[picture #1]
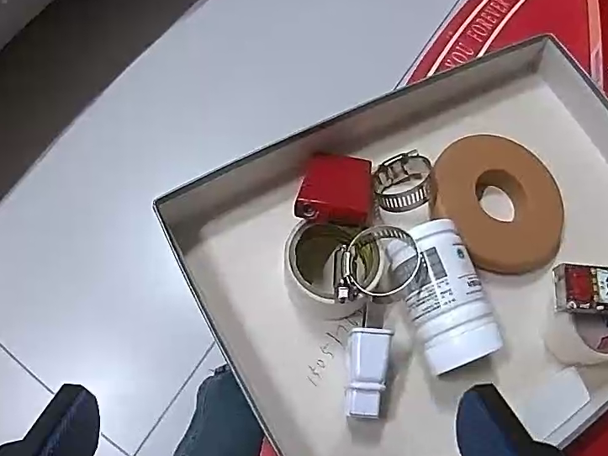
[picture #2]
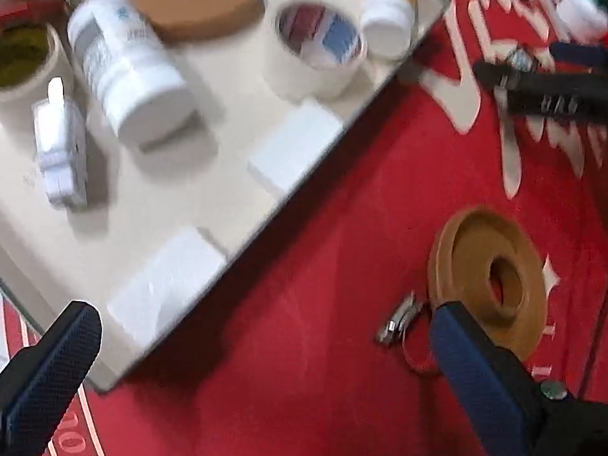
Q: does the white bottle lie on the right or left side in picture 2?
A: left
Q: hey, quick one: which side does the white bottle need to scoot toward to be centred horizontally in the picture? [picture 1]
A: left
